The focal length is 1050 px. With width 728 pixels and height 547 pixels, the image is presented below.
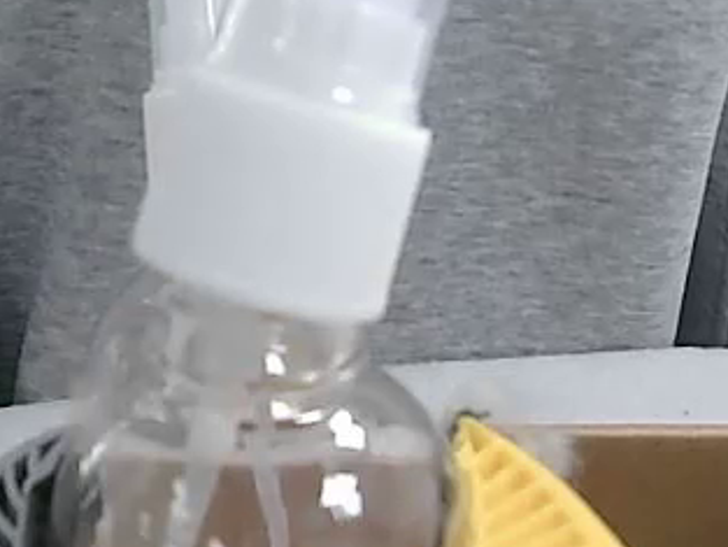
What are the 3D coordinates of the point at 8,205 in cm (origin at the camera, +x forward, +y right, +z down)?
(29.1, -10.2, -1.9)

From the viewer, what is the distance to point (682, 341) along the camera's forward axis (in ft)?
1.29

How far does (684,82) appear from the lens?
0.32 meters

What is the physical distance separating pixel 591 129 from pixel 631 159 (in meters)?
0.02

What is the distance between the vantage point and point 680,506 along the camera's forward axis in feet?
0.76

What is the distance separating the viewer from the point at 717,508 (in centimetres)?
23.4

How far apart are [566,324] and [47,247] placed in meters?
0.17

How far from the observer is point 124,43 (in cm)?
27.6

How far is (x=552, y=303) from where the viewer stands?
35.0cm

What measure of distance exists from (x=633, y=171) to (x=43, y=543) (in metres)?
0.27

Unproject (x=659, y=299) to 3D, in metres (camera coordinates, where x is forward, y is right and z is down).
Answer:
(0.362, 0.096, 0.008)

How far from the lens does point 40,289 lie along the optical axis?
30.2 centimetres

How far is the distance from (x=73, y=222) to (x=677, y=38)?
0.18 m

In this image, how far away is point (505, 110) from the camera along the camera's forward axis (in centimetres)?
31.4

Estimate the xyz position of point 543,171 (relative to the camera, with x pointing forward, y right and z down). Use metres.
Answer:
(0.330, 0.054, -0.031)

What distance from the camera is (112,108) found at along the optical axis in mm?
285
